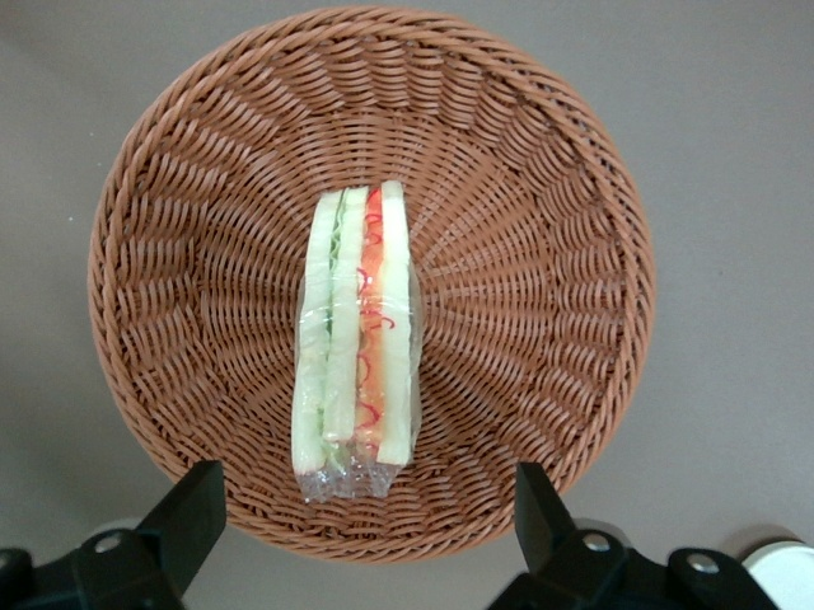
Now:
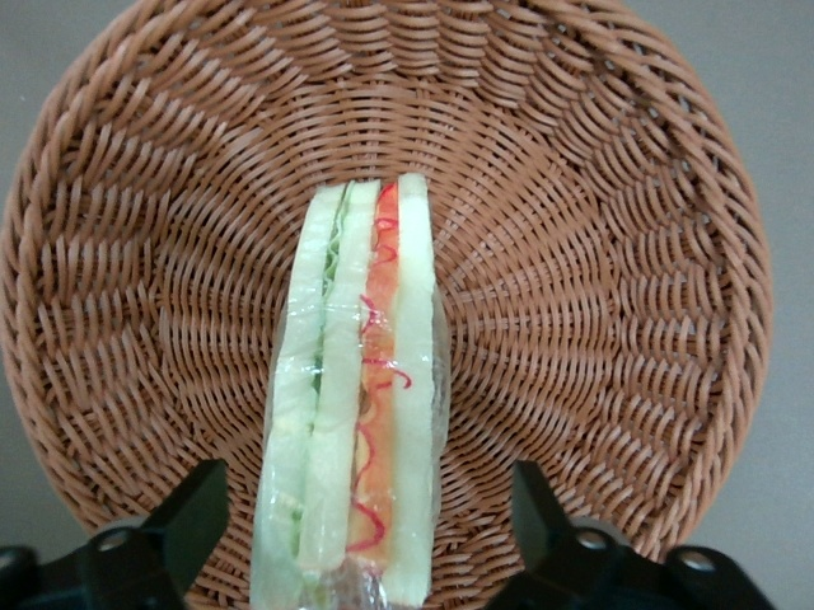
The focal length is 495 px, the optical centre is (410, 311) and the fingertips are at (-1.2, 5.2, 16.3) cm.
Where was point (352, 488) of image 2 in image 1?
[356, 392]
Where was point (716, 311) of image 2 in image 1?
[617, 273]
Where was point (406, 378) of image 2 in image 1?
[390, 321]
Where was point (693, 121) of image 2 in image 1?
[589, 137]
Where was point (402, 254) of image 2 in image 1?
[386, 239]
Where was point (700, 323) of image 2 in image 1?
[608, 283]
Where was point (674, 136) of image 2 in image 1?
[575, 148]
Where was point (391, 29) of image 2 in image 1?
[372, 76]
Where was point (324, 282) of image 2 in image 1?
[331, 260]
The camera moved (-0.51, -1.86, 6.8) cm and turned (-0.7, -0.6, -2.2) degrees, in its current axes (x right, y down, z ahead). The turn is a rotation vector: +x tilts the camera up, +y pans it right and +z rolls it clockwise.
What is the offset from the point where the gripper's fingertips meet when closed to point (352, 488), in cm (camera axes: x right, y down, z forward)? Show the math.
Match in image 1: (356, 392)
Lens distortion: small
Corrected for the turn = (356, 392) rotated by (0.7, 0.6, 2.2) degrees = (358, 384)
Parallax in y = 384 - 488 = -104 px
Pixels from centre = 384 - 311 = 73 px
Depth = (focal length · move down - pixels from centre · move ahead) / parallax = (495 · (-1.86) - 73 · 6.8) / (-104) = (-920.7 - 496.4) / (-104) = -1417.1 / (-104) = 13.6 cm
Right of the camera = (x - centre x) · depth / focal length = (352 - 410) · 13.6 / 495 = -1.6 cm
Down from the camera = (y - centre y) · depth / focal length = (488 - 311) · 13.6 / 495 = 4.9 cm
Offset = (right, down, depth) - fingertips = (-1.6, 4.9, 13.6) - (-1.2, 5.2, 16.3) = (-0.4, -0.3, -2.7) cm
Is that point where the fingertips would close? maybe
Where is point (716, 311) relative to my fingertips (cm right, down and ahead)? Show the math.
Match in image 1: (617, 273)
Lens distortion: small
Corrected for the turn = (617, 273) rotated by (0.7, 0.6, 2.2) degrees = (625, 275)
Parallax in x = 625 - 716 = -91 px
Pixels from centre = 625 - 410 = 215 px
Depth = (focal length · move right - pixels from centre · move ahead) / parallax = (495 · (-0.51) - 215 · 6.8) / (-91) = (-252.45 - 1462) / (-91) = -1714.45 / (-91) = 18.8 cm
Right of the camera = (x - centre x) · depth / focal length = (716 - 410) · 18.8 / 495 = 11.6 cm
Down from the camera = (y - centre y) · depth / focal length = (311 - 311) · 18.8 / 495 = 0.0 cm
Offset = (right, down, depth) - fingertips = (11.6, 0.0, 18.8) - (-1.2, 5.2, 16.3) = (12.8, -5.2, 2.5) cm
Is that point where the fingertips would close? no
